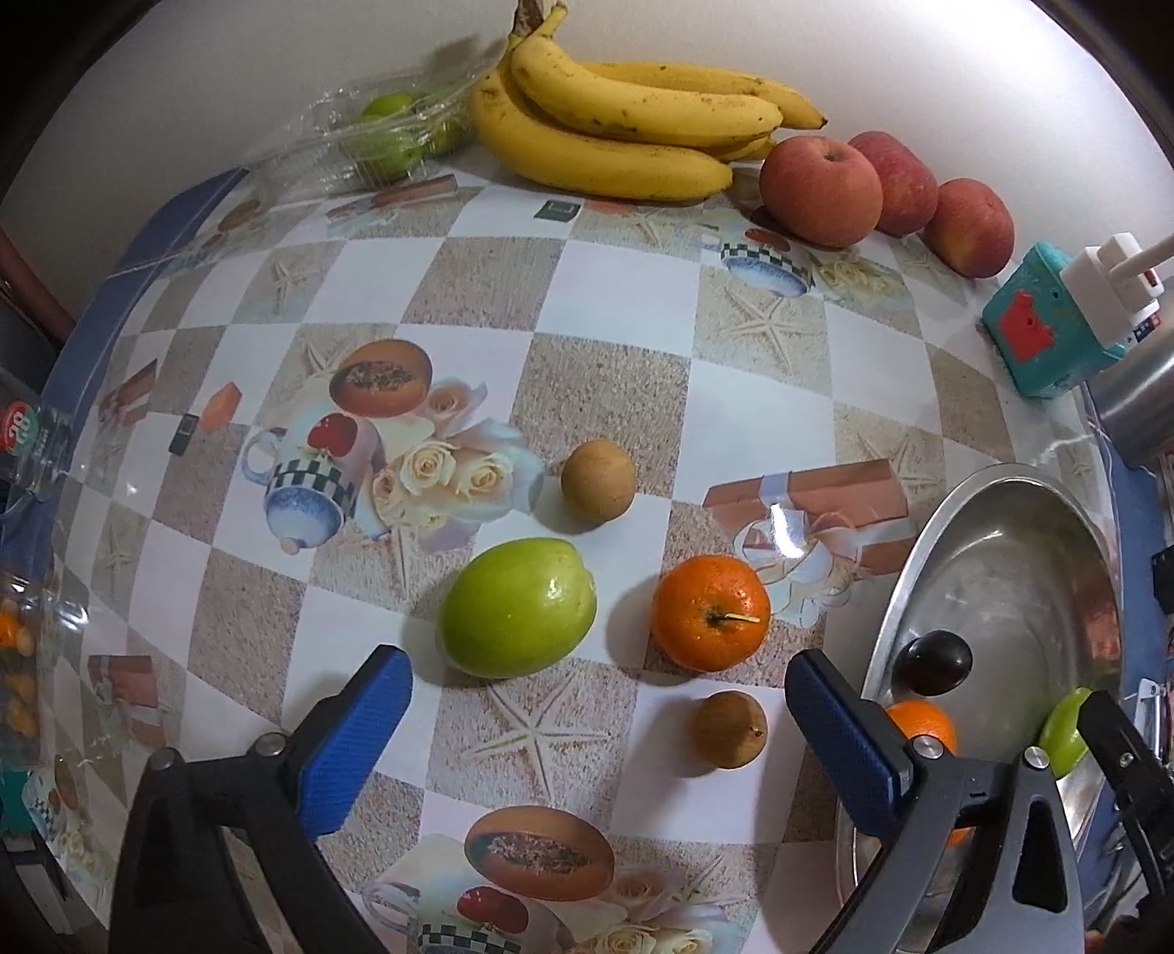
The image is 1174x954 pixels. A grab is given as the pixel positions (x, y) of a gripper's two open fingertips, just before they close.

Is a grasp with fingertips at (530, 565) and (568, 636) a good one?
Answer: No

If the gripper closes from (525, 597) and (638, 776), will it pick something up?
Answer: No

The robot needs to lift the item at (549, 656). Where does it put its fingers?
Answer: [[479, 537], [564, 696]]

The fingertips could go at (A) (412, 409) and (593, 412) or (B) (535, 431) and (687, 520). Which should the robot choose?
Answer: B

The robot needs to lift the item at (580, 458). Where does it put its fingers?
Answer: [[531, 488], [663, 493]]

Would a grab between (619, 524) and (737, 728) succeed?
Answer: No

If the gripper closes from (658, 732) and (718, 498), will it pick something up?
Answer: Yes

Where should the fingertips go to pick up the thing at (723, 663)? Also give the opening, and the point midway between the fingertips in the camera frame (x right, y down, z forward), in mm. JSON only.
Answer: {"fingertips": [[664, 691], [739, 543]], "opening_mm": 56, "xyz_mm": [36, 33, 143]}

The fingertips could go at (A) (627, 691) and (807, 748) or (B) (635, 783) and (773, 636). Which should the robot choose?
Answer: A

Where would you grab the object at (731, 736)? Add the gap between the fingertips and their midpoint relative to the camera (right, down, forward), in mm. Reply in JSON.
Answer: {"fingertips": [[665, 737], [776, 713]], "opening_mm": 40, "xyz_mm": [43, 70, 136]}

